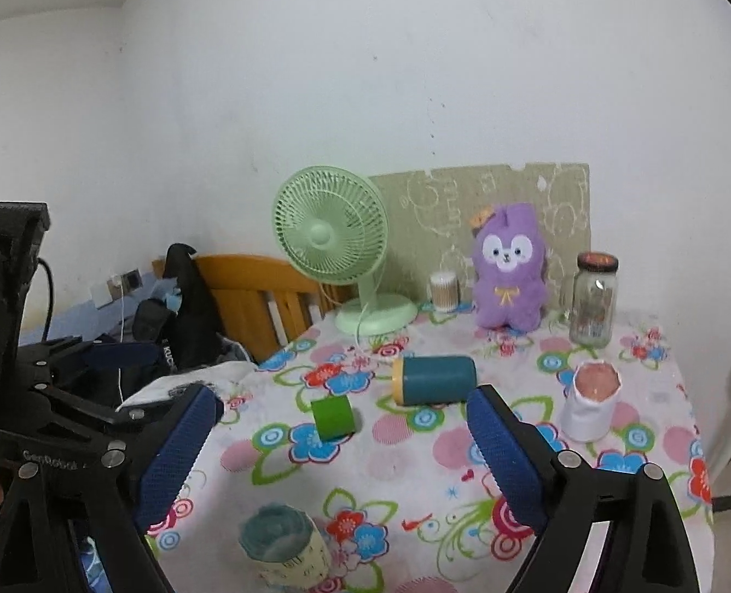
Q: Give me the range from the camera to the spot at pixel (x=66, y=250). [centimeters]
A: 93.6 cm from the camera.
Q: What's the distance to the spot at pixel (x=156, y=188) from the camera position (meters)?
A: It's about 1.098 m away.
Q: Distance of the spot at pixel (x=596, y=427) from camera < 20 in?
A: Yes
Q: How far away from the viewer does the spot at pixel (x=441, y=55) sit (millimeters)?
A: Looks like 504 mm.
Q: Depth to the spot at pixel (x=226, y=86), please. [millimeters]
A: Estimated at 756 mm.
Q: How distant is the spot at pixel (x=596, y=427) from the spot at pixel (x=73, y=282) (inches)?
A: Around 62.2 in, point to point.
